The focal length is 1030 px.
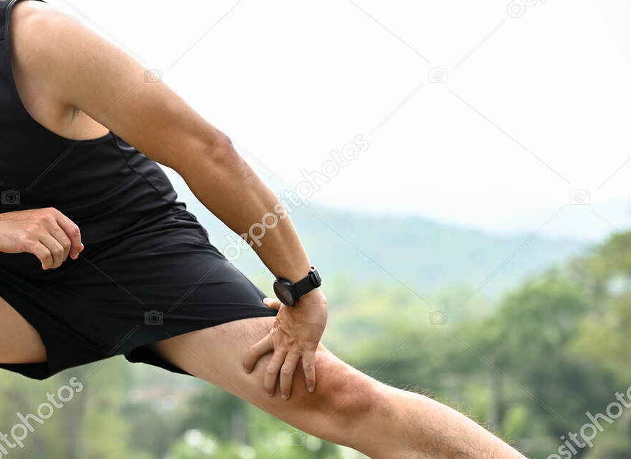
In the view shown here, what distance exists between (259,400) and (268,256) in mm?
430

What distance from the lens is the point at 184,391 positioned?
207 feet

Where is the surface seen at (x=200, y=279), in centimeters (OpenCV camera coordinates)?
(-32, 14, 288)

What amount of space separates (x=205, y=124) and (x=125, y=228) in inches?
18.2

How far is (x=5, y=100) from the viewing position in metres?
2.75

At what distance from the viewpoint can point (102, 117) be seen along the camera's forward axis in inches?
106

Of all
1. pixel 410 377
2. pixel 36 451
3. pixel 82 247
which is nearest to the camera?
pixel 82 247

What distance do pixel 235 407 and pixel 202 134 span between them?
54.1m

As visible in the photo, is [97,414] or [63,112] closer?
[63,112]

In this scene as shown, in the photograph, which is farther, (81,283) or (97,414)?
(97,414)

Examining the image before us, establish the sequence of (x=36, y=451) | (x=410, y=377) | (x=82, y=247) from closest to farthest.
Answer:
(x=82, y=247)
(x=36, y=451)
(x=410, y=377)

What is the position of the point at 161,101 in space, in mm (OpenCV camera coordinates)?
(-394, -327, 2638)

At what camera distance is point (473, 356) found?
184ft

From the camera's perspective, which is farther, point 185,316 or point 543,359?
point 543,359

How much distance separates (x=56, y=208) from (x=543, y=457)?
48.4 metres

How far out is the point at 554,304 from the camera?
186 feet

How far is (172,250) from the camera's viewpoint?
2.93 metres

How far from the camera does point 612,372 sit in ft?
169

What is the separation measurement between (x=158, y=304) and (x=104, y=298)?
16cm

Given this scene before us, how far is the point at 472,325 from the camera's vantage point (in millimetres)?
60633

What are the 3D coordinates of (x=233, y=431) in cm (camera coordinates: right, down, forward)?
(-442, 1092, 5521)

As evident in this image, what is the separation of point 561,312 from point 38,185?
5569 cm

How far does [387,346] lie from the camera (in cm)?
5810
